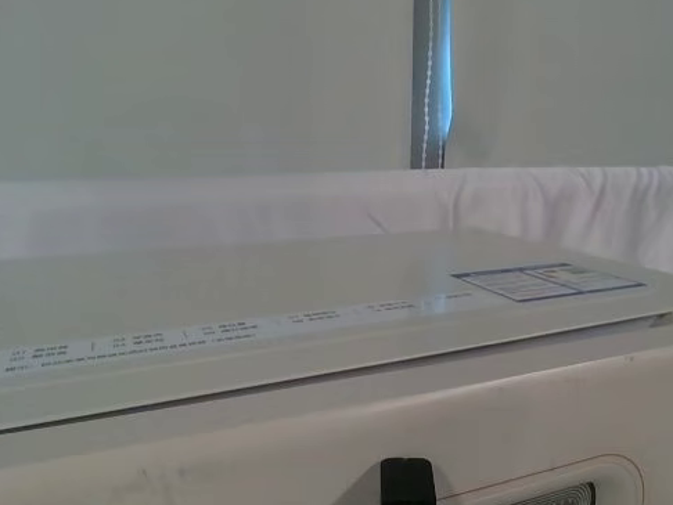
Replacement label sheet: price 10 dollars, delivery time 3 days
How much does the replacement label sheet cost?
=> The replacement label sheet costs 10 dollars.
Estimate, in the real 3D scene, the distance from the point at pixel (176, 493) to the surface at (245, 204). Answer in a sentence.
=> In the real scene, the point at pixel (176, 493) and the surface at (245, 204) are separated by 0.38 meters, point to point.
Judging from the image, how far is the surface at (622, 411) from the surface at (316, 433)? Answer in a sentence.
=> The surface at (316, 433) lies at a distance from the surface at (622, 411) of about 0.12 meters.
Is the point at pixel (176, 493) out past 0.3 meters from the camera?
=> no
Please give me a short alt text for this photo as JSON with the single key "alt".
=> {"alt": "Close view of a pale flat surface with printed labels, with white fabric behind it"}
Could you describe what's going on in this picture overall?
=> A broad, pale, flat-topped surface with a strip of printed text along its front edge and a blue-bordered label fills the middle of the view. Gathered white fabric runs behind it, with pale panels above that have a narrow gap between them. At the bottom is a pale rounded front with a black piece and part of a dark, ridged shape.
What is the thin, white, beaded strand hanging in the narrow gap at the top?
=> A beaded cord, like a blind chain
